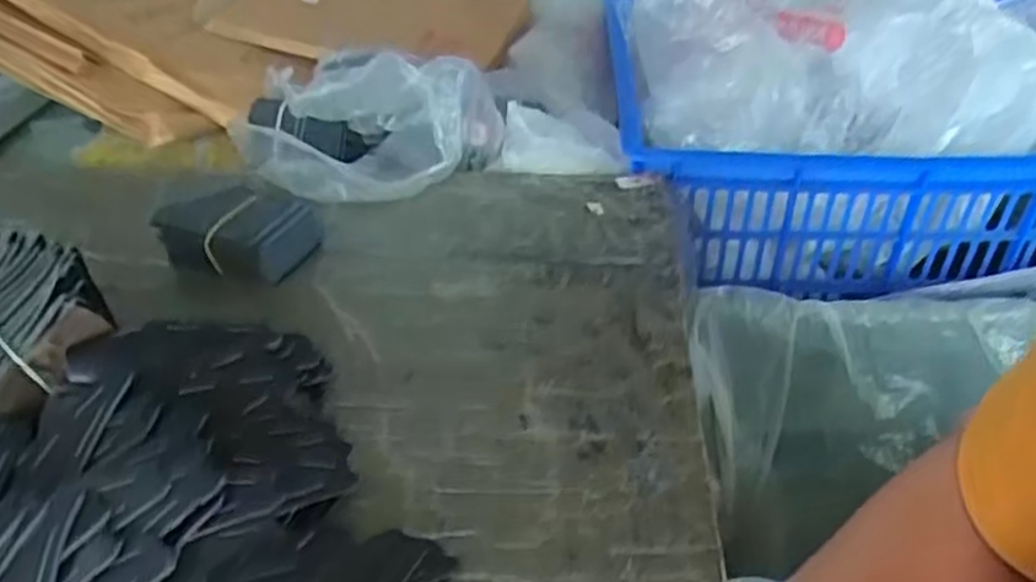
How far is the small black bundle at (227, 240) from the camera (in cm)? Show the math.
Edge pixels: (152, 216), (320, 245)
Physical size: about 13.6 cm
Size in the image = sqrt((320 - 152)^2 + (245 - 216)^2) = 170 px
Focal length: about 850 px
Depth = focal length * physical size / size in the image = 850 * 13.6 / 170 = 68.0 cm
